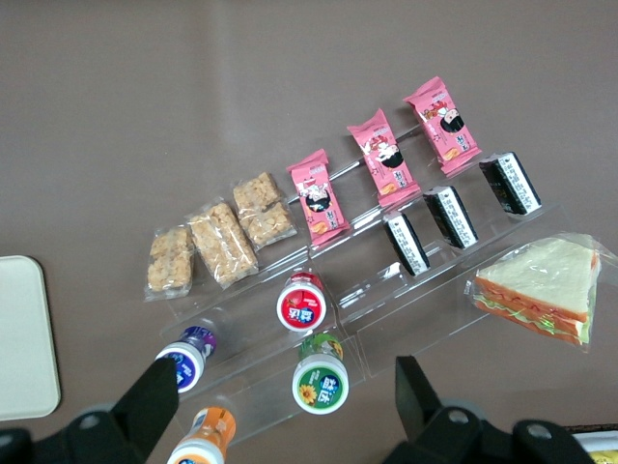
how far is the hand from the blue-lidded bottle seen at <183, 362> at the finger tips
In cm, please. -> 32cm.
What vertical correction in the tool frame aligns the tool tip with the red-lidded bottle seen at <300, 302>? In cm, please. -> Down 6cm.
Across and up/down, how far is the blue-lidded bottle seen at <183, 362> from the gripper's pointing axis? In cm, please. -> Left 14cm, down 13cm.
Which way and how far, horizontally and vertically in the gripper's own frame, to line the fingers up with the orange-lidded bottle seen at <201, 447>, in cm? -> Left 10cm, down 19cm.
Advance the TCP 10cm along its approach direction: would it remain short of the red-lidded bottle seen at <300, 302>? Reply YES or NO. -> YES.
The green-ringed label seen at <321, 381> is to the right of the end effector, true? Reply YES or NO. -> YES.
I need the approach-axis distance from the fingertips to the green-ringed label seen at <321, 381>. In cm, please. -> 19cm.
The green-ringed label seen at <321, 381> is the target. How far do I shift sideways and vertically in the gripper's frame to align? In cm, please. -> Right 2cm, down 12cm.
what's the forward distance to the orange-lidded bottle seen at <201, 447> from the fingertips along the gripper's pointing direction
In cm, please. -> 19cm.
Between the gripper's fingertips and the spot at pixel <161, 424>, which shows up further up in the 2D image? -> The gripper's fingertips.
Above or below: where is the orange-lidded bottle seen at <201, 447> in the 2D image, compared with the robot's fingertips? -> Below.
